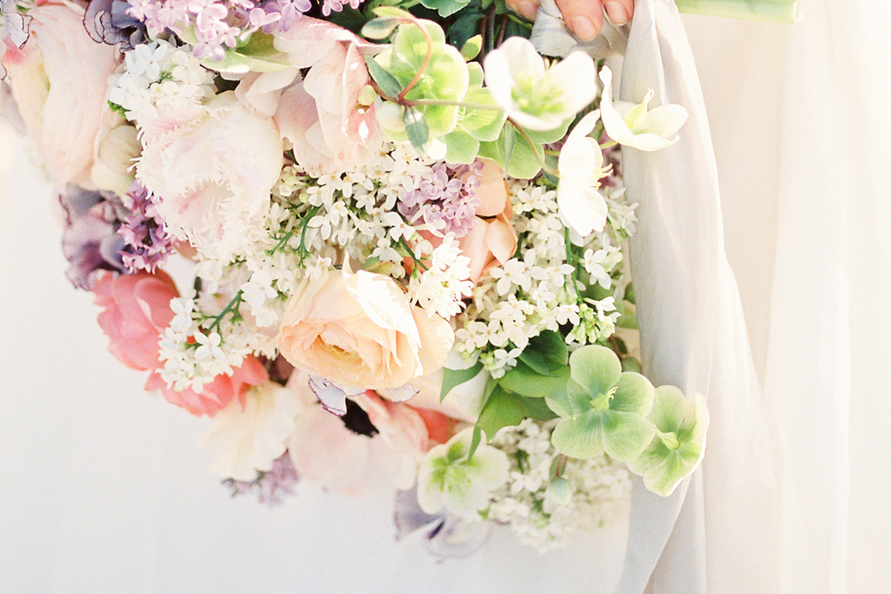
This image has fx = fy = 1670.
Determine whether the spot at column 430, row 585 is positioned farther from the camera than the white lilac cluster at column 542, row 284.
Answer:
Yep
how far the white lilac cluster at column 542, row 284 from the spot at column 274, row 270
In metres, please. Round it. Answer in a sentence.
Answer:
They're about 0.11 metres apart.
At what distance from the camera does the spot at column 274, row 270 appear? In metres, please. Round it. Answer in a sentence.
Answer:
The spot at column 274, row 270 sits about 0.68 metres away.
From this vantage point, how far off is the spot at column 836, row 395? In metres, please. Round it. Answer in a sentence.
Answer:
I'd say 0.73 metres.
